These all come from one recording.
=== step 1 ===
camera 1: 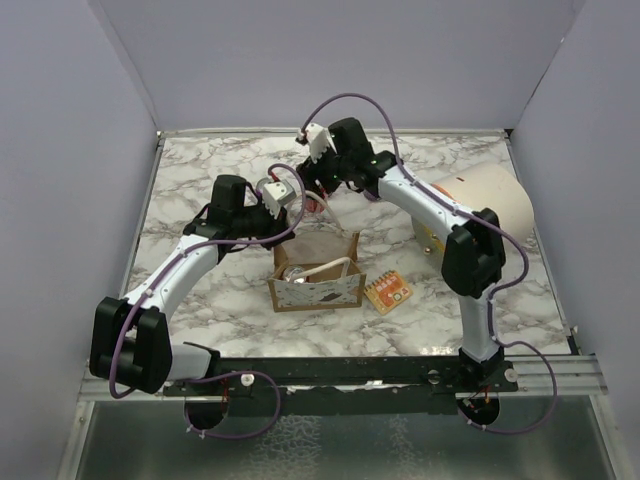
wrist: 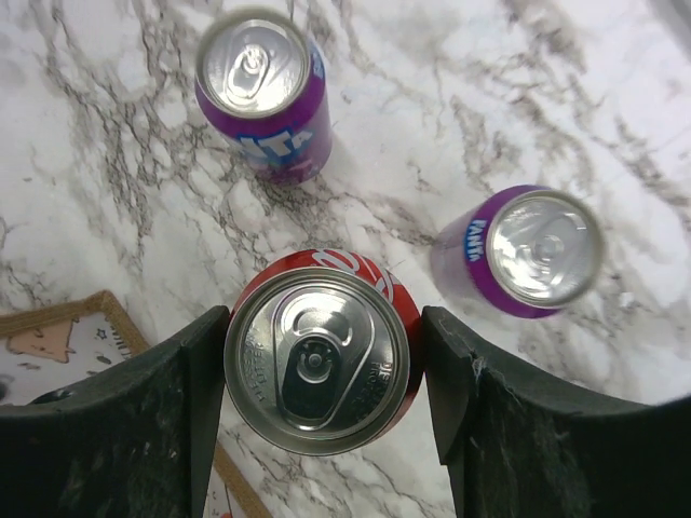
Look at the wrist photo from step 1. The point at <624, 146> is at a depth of 31.0 cm.
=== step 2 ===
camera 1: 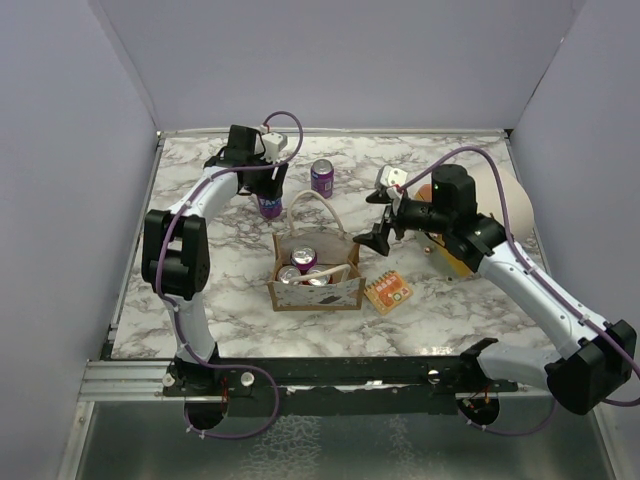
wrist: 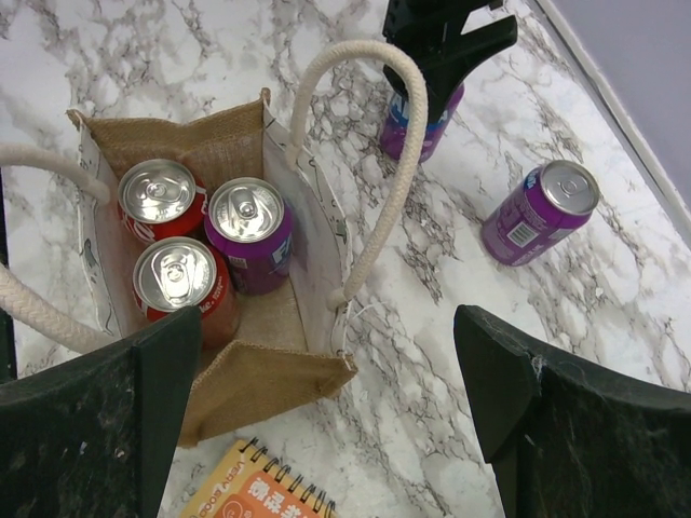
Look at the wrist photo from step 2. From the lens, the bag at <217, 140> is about 31.4 cm away.
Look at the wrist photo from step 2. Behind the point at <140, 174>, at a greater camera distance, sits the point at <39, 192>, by 10.5 cm.
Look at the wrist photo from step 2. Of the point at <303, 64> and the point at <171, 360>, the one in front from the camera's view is the point at <171, 360>.
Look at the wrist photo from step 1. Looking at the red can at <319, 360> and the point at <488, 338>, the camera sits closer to the red can at <319, 360>.
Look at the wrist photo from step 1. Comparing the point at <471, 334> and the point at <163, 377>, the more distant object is the point at <471, 334>.
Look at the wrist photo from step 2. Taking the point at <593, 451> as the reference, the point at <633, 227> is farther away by 43.0 cm.
